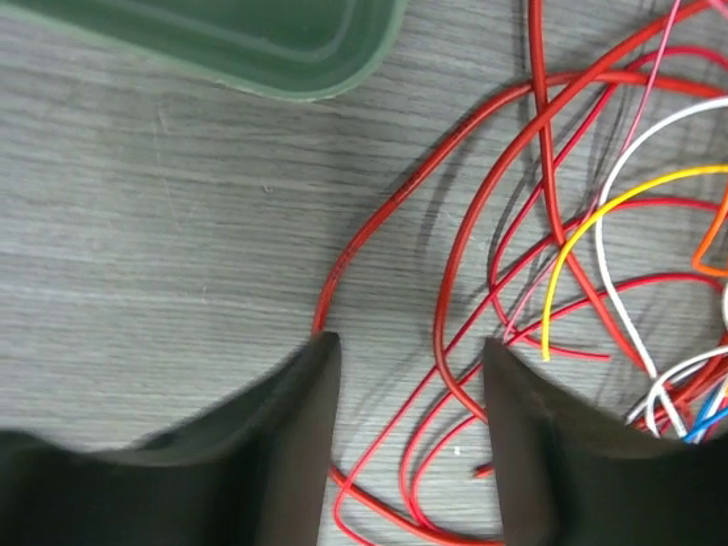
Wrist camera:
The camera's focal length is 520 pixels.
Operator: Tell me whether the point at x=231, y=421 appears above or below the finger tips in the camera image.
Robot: below
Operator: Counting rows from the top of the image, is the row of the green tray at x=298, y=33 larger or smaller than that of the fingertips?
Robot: smaller
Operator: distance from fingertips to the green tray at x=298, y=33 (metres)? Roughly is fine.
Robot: 0.09
